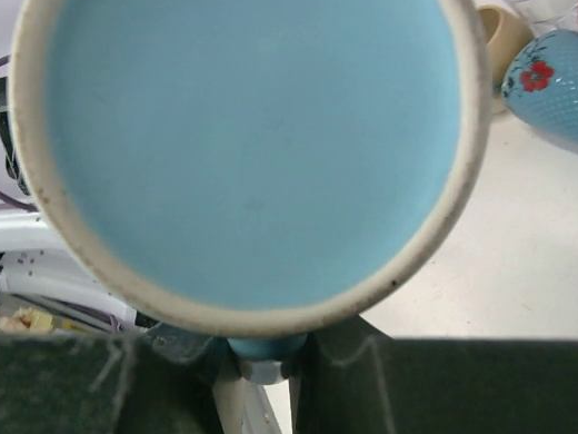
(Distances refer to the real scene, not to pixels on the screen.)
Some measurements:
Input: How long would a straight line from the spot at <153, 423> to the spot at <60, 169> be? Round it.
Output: 4 centimeters
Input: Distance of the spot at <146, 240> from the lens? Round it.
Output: 6 centimeters
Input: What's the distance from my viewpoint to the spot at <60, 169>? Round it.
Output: 6 centimeters
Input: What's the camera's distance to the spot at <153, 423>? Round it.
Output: 4 centimeters
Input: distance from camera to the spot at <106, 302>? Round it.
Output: 60 centimeters
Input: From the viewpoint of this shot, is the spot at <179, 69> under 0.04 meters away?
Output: no
